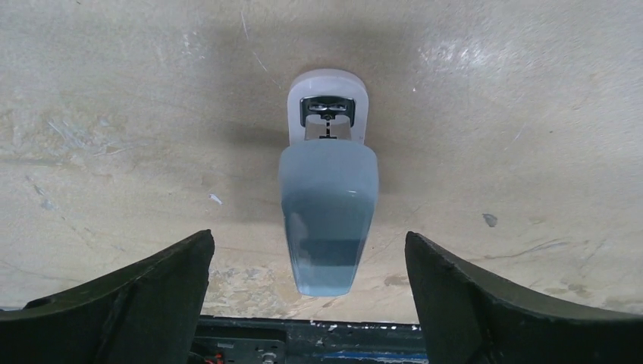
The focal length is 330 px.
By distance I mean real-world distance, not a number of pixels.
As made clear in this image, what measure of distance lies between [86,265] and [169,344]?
0.149 metres

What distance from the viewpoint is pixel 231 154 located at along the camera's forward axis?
0.477 feet

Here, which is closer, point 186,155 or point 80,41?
point 80,41

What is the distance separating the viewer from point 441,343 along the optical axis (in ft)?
0.340

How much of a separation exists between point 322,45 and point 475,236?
14.1cm

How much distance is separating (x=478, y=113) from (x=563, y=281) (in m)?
0.173

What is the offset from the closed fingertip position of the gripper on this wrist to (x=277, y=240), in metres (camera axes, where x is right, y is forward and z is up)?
(-0.021, 0.043, -0.009)

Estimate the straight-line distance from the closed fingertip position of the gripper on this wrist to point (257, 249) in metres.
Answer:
0.062

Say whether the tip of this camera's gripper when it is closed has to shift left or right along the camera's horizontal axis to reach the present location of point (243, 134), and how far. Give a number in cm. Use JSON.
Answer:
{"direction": "left", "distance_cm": 2.7}

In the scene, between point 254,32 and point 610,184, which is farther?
point 610,184

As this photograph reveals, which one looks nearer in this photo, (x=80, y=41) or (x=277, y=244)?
(x=80, y=41)

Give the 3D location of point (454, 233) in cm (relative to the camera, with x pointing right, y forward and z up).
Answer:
(7.4, 18.7, -2.8)

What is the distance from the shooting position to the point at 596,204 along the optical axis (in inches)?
6.65

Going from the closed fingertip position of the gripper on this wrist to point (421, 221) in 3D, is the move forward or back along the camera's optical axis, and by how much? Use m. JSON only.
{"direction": "forward", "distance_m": 0.030}

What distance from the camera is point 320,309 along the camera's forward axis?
0.841ft

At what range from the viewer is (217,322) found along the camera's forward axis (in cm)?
26.7

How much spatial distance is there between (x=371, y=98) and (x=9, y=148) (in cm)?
16.0

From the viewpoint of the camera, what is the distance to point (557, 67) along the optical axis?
0.117m

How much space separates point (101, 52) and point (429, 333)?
0.153 m

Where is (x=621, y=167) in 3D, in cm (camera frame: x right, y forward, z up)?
(13.8, 15.1, 0.8)

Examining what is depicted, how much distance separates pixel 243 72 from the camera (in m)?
0.119

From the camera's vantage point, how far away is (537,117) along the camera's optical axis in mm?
132

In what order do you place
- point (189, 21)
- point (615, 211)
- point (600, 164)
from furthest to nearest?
point (615, 211)
point (600, 164)
point (189, 21)

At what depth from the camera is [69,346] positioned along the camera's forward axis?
0.207 ft

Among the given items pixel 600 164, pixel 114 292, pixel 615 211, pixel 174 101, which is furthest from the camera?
pixel 615 211

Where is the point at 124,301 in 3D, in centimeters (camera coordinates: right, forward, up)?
(-5.0, 8.0, -2.9)

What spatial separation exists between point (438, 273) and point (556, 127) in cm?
8.5
